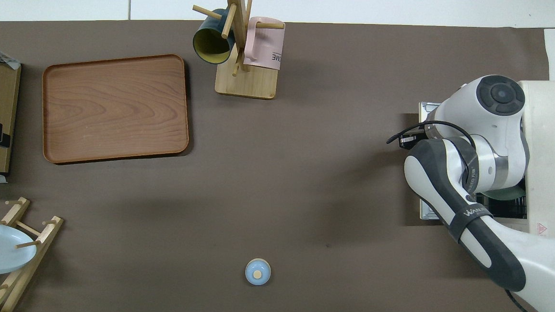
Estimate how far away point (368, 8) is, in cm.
89.4
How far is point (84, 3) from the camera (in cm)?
89.1
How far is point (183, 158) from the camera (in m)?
0.853
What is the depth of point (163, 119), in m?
0.853
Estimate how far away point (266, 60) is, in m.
0.691
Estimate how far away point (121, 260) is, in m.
0.819
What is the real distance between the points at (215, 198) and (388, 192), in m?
0.448
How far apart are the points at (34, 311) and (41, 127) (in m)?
0.465
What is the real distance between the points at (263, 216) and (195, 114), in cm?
32.3
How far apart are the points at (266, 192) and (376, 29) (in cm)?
53.0
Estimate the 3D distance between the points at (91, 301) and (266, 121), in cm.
63.0
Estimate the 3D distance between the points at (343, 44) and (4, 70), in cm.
89.4
